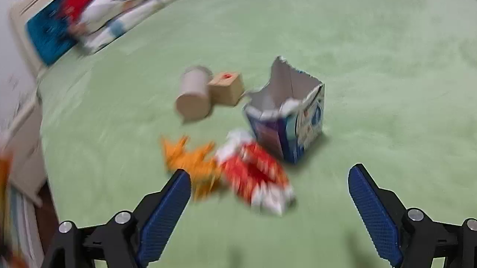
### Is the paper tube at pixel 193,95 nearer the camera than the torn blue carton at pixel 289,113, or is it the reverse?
The torn blue carton is nearer the lens.

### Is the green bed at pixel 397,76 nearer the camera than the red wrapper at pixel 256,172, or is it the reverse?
The red wrapper is nearer the lens.

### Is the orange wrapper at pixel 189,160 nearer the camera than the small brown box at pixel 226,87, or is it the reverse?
The orange wrapper is nearer the lens.

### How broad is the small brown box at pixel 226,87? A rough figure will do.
I'd put it at 5cm.

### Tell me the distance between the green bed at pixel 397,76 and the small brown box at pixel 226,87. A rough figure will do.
Somewhere around 24cm.

